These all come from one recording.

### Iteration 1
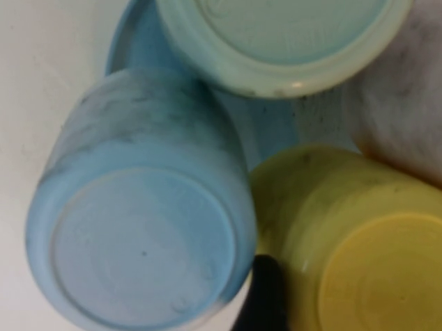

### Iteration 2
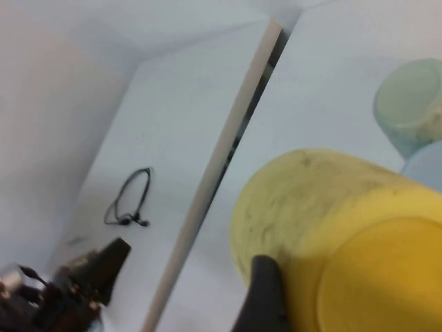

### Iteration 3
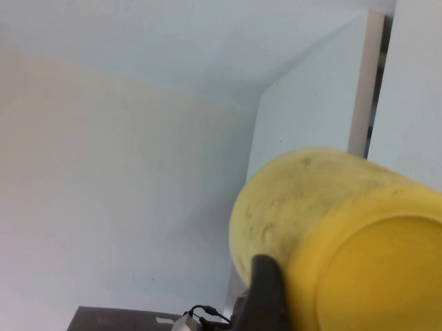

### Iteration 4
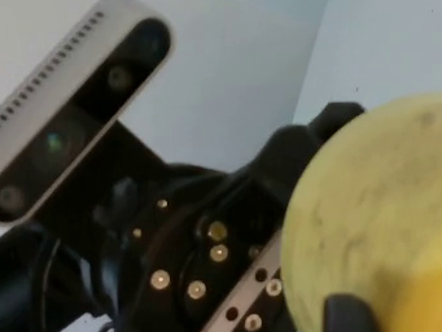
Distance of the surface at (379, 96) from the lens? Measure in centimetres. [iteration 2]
31.5 cm.
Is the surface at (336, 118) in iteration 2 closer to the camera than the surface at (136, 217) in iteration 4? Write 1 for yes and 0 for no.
0
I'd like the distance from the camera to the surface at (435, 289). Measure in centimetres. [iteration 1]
10.2 cm.
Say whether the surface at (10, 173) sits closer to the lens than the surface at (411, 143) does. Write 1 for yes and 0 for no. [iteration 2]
0
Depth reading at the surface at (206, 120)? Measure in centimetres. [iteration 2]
81.3 cm.
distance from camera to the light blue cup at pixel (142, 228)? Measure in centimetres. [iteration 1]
10.2 cm.
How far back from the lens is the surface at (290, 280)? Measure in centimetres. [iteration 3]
10.4 cm.
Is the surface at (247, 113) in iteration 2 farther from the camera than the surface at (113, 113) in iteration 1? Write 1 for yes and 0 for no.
1
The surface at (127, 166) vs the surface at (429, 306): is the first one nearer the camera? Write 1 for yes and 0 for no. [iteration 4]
0
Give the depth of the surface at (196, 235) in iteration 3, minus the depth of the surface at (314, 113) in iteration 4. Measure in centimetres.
26.1 cm.
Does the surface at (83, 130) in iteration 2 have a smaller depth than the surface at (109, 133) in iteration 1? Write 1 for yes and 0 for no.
0
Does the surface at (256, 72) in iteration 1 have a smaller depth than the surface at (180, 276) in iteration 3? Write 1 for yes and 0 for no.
1
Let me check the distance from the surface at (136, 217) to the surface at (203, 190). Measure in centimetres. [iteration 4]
2.6 cm.
